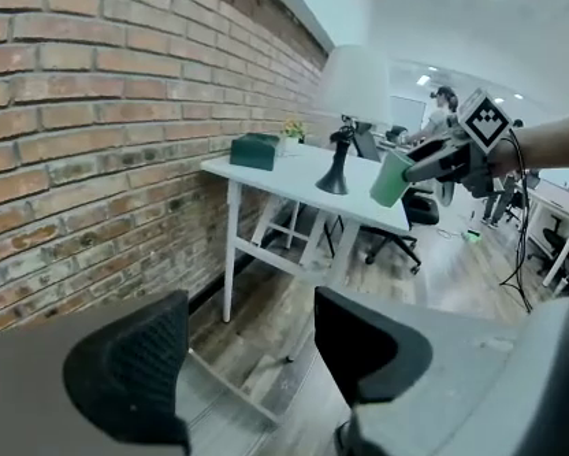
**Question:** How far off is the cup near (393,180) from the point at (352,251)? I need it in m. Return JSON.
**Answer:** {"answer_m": 1.472}

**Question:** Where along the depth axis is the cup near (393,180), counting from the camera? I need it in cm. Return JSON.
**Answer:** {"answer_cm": 34.3}

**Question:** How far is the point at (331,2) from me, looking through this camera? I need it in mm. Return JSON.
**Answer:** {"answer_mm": 757}

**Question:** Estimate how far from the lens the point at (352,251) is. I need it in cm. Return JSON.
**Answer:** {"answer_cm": 174.0}

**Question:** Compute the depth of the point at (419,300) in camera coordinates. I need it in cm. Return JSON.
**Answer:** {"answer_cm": 138.7}

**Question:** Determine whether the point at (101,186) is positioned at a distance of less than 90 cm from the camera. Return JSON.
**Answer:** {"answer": true}

